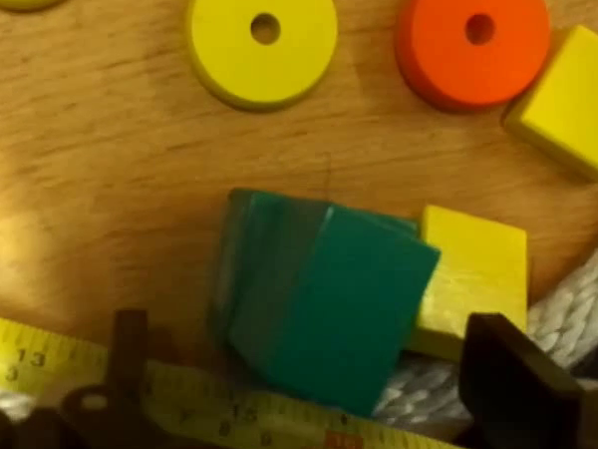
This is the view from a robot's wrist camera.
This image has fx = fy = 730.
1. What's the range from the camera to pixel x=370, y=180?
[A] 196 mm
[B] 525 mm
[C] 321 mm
[A] 196 mm
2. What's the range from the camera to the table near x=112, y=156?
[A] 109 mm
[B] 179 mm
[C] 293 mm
[B] 179 mm
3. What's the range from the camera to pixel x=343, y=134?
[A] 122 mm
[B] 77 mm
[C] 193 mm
[C] 193 mm
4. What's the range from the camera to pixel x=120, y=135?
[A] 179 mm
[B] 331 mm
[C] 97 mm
[A] 179 mm
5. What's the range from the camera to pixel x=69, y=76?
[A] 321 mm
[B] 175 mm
[B] 175 mm
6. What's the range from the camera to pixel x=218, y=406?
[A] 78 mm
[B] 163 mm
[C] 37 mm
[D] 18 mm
[B] 163 mm
